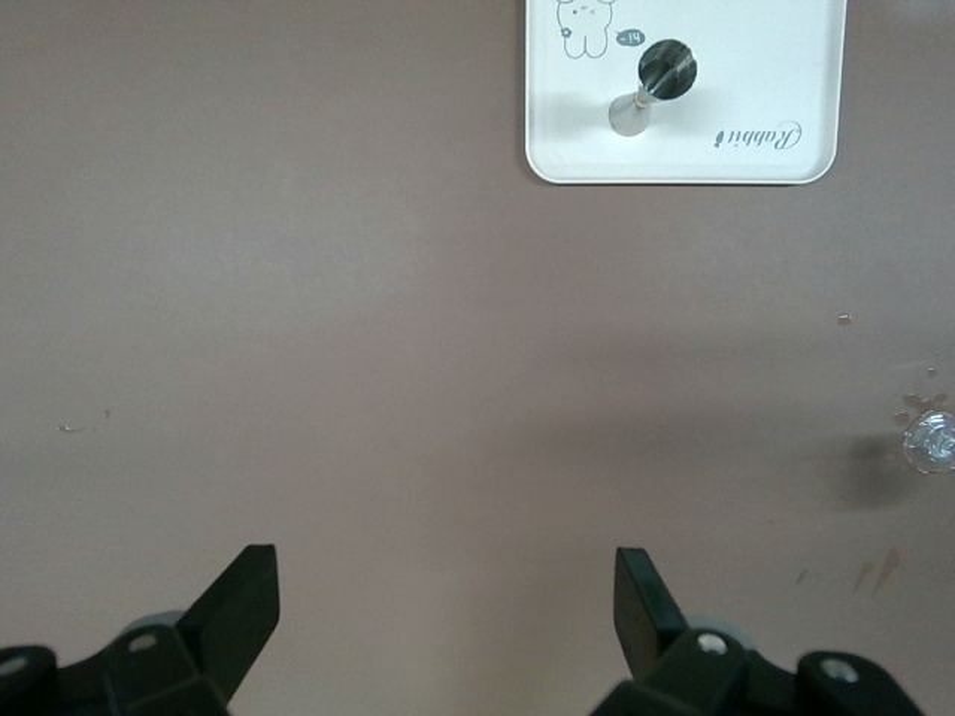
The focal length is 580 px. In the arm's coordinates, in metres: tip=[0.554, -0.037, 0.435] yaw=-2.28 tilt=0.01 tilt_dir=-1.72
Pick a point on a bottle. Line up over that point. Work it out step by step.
Bottle: at (652, 82)
Where the gripper would land: (470, 389)
Gap right in the image ~ 0.154 m
Gap up in the image ~ 0.258 m
Image right, in the arm's axes = (cos(yaw), sin(yaw)) = (cos(-2.28), sin(-2.28)) = (-0.651, -0.759)
Image up, in the arm's axes = (-sin(yaw), cos(yaw)) = (0.759, -0.651)
Move = gap right * image right + gap up * image up = 0.154 * (-0.651, -0.759) + 0.258 * (0.759, -0.651) = (0.096, -0.285) m
Target = tip + move = (0.554, -0.037) + (0.096, -0.285) = (0.650, -0.322) m
Distance to move = sqrt(0.096**2 + (-0.285)**2) = 0.301 m
Lined up before moving (within 0.02 m)? 0.301 >= 0.02, so no
